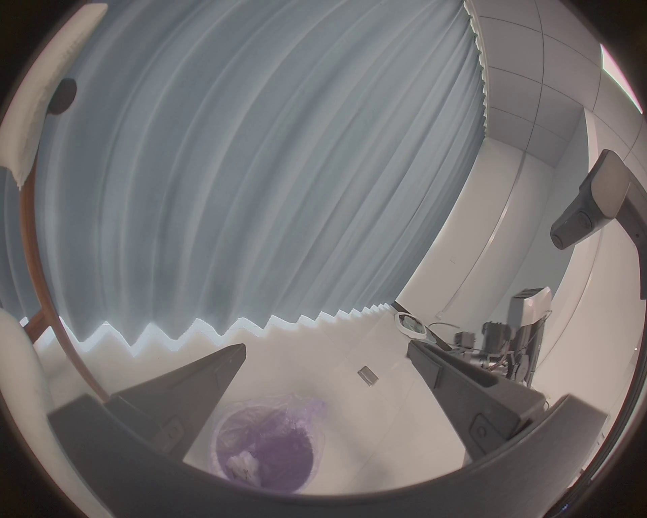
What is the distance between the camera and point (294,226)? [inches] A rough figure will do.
27 in
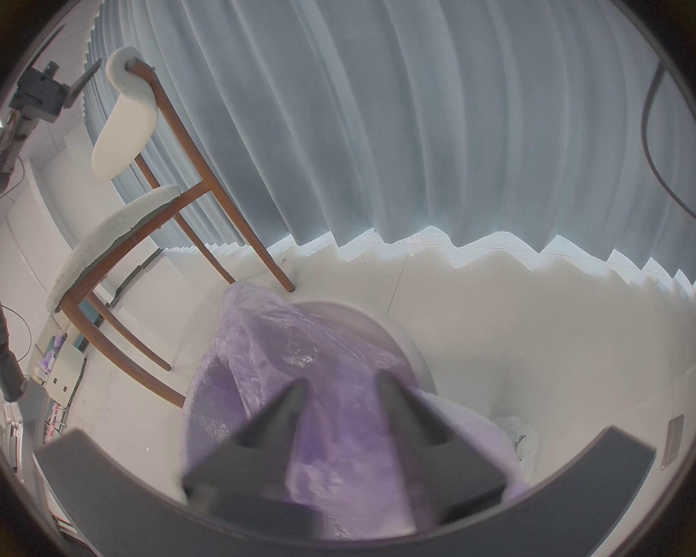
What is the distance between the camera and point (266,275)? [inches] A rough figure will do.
27 in
